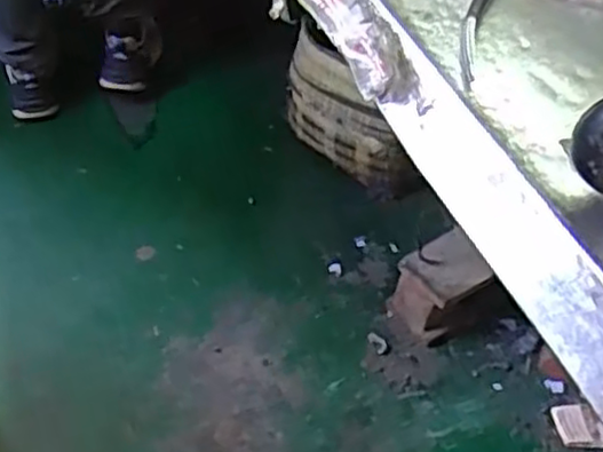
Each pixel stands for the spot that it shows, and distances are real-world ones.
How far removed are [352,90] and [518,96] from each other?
81.4 centimetres

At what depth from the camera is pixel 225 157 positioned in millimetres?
1475

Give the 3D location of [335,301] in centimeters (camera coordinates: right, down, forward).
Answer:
(4.9, 12.1, 126.0)

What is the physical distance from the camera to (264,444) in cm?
110.0

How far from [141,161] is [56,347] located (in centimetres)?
42.1

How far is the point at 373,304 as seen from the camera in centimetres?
126.4

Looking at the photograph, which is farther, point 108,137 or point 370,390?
point 108,137

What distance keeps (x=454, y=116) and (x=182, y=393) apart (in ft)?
2.375

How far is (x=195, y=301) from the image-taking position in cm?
121.7

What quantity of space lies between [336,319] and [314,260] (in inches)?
4.50

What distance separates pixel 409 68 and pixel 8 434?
2.817 ft

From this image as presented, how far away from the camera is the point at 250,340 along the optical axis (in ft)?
3.922

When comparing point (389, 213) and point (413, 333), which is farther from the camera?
point (389, 213)

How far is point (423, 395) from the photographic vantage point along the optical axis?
118.2 centimetres

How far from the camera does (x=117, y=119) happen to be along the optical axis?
1485mm

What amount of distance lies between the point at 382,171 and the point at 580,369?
98.8 cm

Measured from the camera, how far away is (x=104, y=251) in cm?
125.9

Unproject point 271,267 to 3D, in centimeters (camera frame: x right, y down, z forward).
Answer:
(-5.4, 6.8, 127.7)

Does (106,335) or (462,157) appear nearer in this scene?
(462,157)

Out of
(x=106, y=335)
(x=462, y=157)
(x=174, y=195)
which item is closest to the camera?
(x=462, y=157)

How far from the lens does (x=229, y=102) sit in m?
1.587

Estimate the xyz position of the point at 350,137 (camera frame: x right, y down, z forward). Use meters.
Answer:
(0.083, -0.162, 1.395)

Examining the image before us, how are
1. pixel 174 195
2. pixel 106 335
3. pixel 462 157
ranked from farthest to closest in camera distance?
pixel 174 195, pixel 106 335, pixel 462 157
